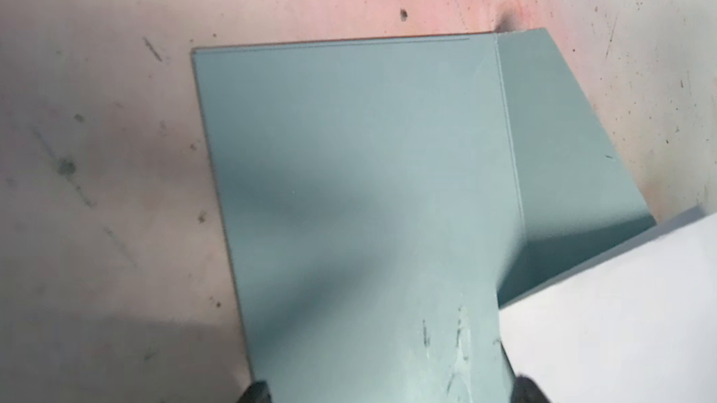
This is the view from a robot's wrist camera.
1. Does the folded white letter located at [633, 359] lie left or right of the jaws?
right
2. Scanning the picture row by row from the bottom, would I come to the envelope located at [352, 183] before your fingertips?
no
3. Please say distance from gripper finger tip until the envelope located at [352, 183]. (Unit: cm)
5 cm
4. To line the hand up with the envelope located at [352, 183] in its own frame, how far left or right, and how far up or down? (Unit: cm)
1 cm left and 2 cm up
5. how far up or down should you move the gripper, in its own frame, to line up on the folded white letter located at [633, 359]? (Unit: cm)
5 cm down
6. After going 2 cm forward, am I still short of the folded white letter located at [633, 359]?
yes
